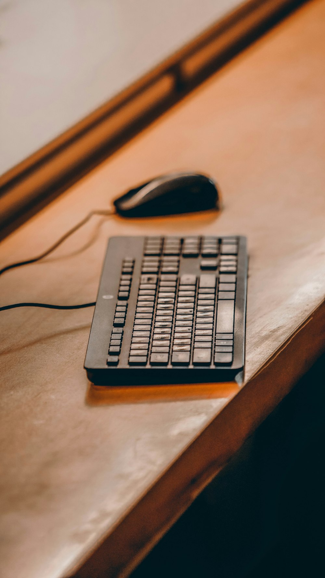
The distance between the lens and the black computer mouse located at (169,196) is 0.915 m.
Measured point to point, the computer keyboard located at (169,311) and the black computer mouse located at (169,196) are 0.199 m apart.
The surface at (145,388) has a depth from the camera of 0.724 m.
